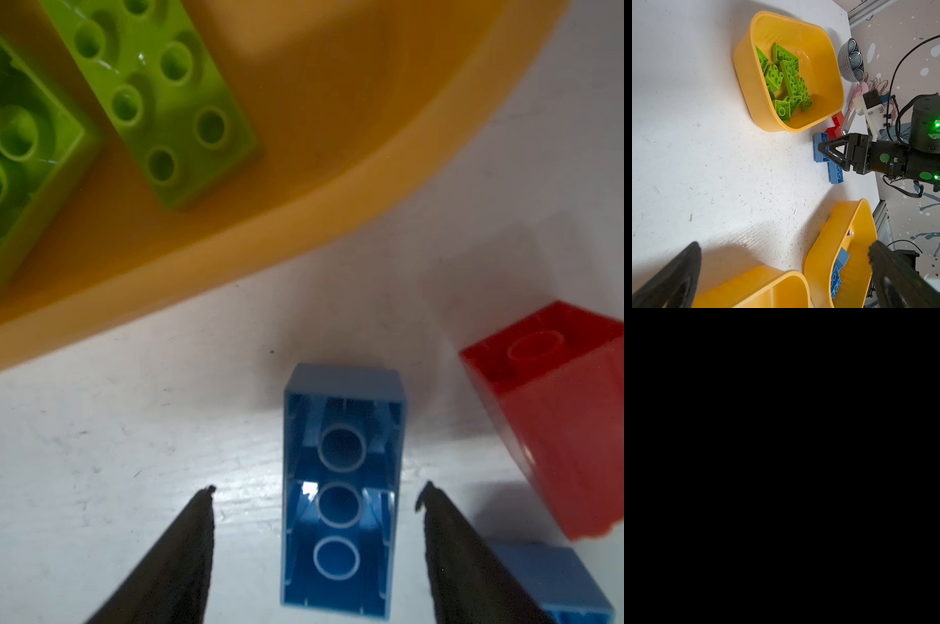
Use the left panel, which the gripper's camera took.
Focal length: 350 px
How far across, left or right, is the blue brick at [552, 584] from the jaws (centimetres)? Round it.

7 centimetres to the right.

How far is the blue brick at [552, 584] displaced vertically from the end effector's aim, in the end effector frame (centimetres)? Round it.

2 centimetres down.

